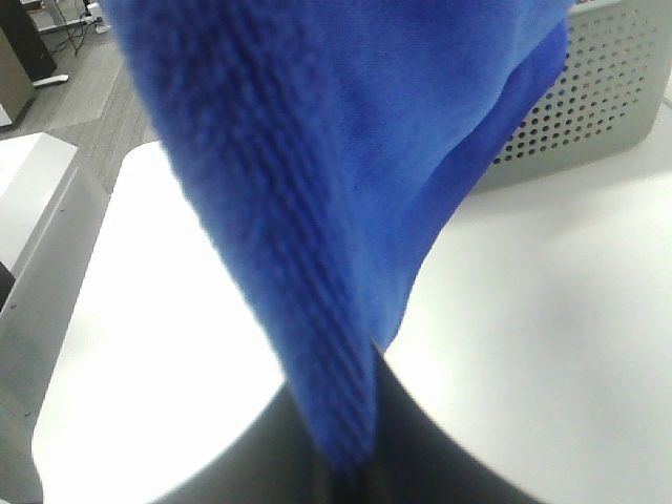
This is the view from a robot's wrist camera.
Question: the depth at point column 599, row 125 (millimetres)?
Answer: 423 millimetres

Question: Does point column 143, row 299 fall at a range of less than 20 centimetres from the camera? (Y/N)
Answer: N

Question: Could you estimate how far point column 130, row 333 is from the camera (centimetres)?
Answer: 42.7 centimetres

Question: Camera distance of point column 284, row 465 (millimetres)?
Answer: 68 millimetres

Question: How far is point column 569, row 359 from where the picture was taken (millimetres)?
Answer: 338 millimetres

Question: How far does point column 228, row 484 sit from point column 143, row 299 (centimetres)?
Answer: 41.8 centimetres

